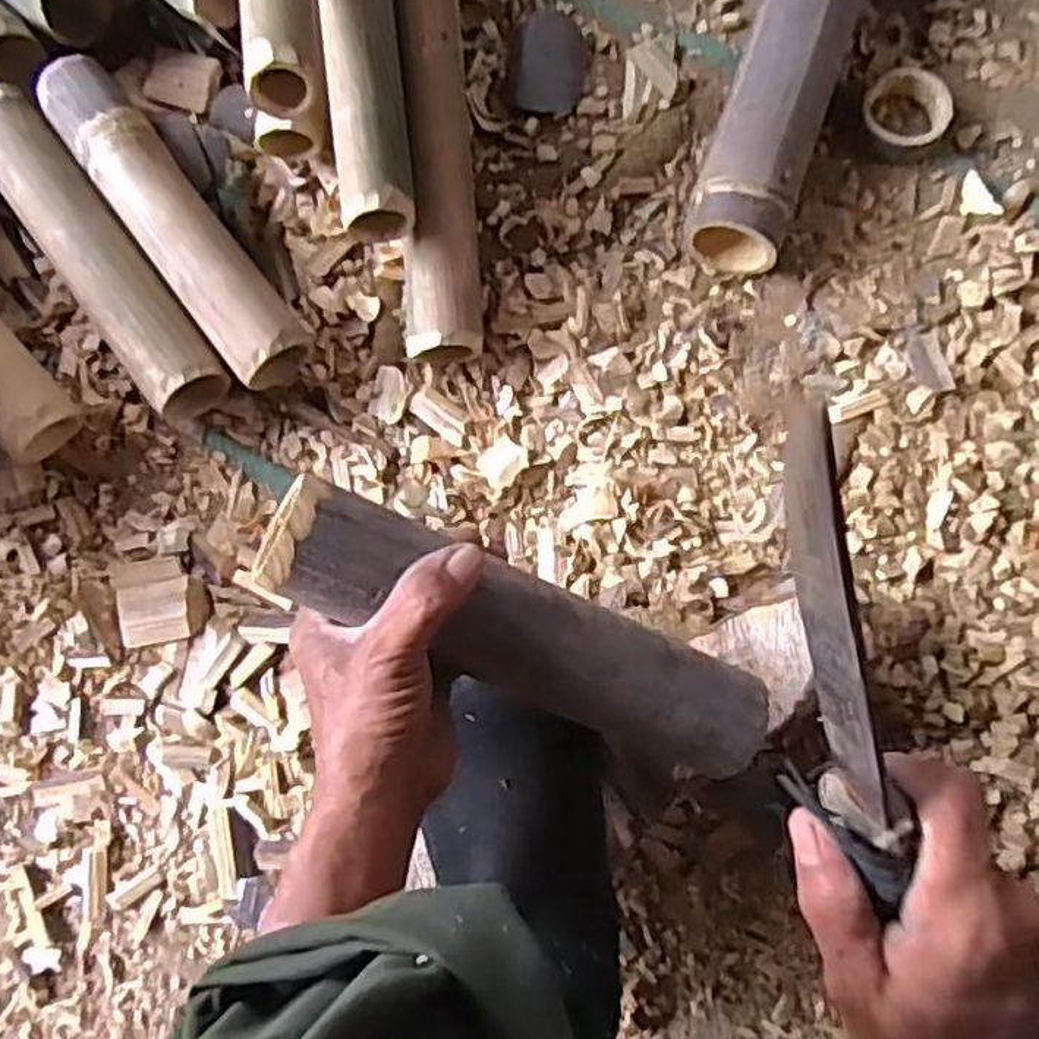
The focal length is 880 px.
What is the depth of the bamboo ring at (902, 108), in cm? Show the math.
Endpoints: (861, 109), (955, 109)
Physical size ≈ 6.0 cm
Apparent size = 955 - 861 = 94 px
Distance = focal length · physical size / apparent size = 880 · 6.0 / 94 = 56.2 cm
